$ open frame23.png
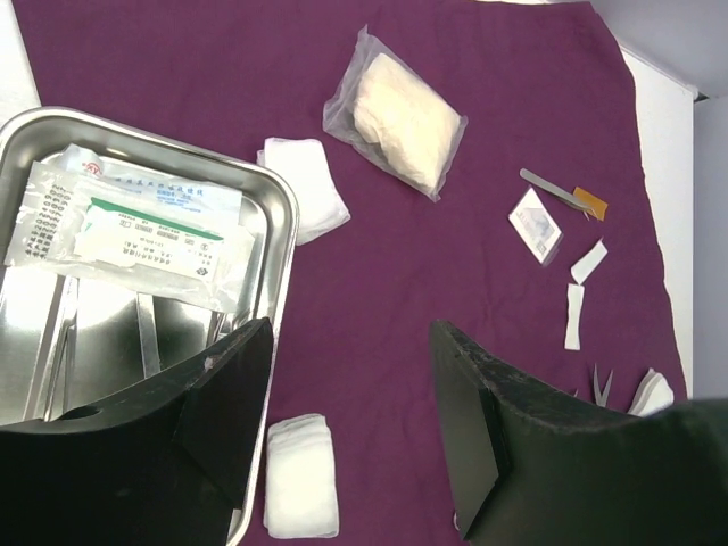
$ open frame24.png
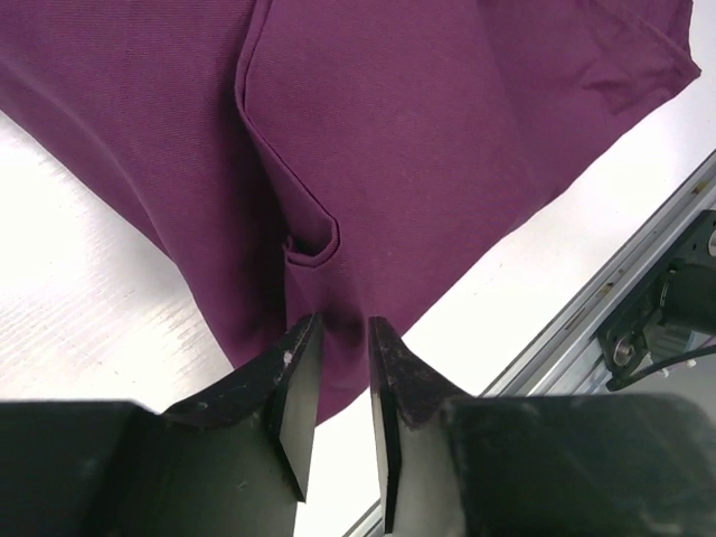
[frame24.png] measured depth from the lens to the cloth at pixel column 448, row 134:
204mm
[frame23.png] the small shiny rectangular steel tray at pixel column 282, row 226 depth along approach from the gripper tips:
135mm
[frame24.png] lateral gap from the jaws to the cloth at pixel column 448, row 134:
47mm right
